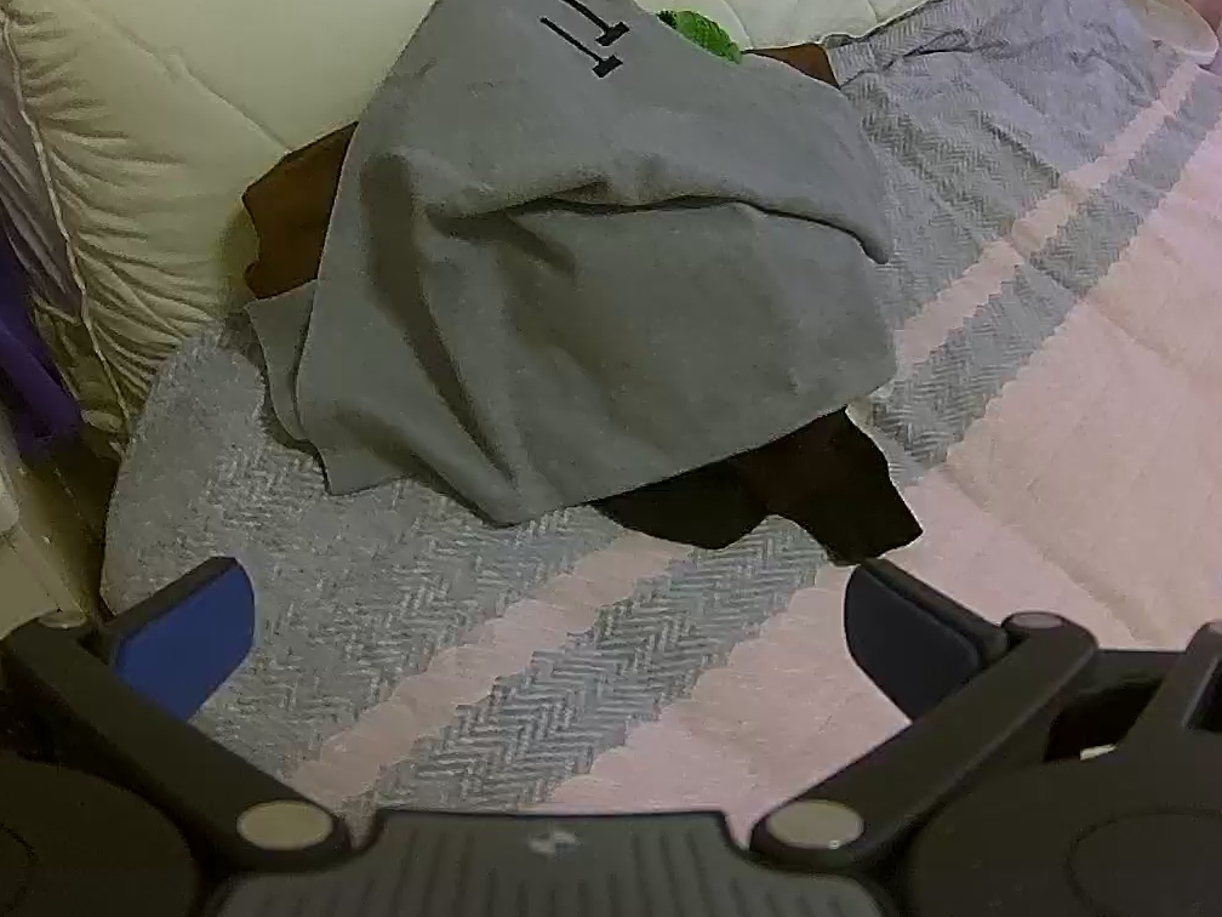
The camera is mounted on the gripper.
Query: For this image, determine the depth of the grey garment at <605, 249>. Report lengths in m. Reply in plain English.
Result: In camera coordinates, the grey garment at <605, 249> has a depth of 0.529m.
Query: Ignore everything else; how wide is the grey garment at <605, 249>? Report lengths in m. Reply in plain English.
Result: Width-wise, the grey garment at <605, 249> comes in at 0.342m.
